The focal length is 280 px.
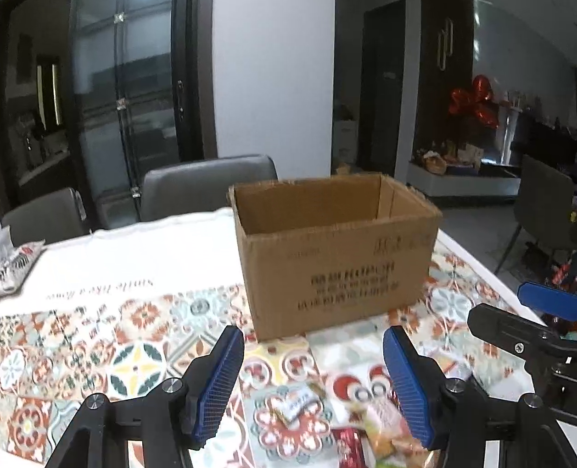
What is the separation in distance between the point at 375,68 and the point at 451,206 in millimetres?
1828

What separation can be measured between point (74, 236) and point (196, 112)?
0.866m

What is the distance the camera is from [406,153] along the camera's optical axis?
8.176 ft

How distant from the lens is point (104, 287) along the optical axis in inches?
17.05

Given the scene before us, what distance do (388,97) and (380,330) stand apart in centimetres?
299.9

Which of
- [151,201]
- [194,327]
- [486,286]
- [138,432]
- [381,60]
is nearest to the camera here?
[138,432]

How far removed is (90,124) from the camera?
3.832ft

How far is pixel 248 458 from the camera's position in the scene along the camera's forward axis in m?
0.200

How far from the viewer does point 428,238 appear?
30.3 centimetres

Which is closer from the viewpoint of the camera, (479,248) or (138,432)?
(138,432)

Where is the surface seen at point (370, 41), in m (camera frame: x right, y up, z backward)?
(0.912, 2.351, -2.716)

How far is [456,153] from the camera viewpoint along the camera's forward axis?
2325 mm

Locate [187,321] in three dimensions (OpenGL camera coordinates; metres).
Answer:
(-0.143, -0.119, -0.365)

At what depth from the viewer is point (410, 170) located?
241.4 centimetres

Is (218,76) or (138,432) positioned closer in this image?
(138,432)

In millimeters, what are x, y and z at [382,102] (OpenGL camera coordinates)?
(1020, 1503, -2816)

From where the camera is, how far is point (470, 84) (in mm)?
2038

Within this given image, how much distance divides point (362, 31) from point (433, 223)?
3534 millimetres

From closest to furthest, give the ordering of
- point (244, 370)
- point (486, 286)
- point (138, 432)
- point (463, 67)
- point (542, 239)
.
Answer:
1. point (138, 432)
2. point (244, 370)
3. point (486, 286)
4. point (542, 239)
5. point (463, 67)

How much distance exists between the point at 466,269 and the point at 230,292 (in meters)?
0.413

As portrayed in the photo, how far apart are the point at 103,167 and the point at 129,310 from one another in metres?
1.315

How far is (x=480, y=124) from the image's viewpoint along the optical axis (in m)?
2.091
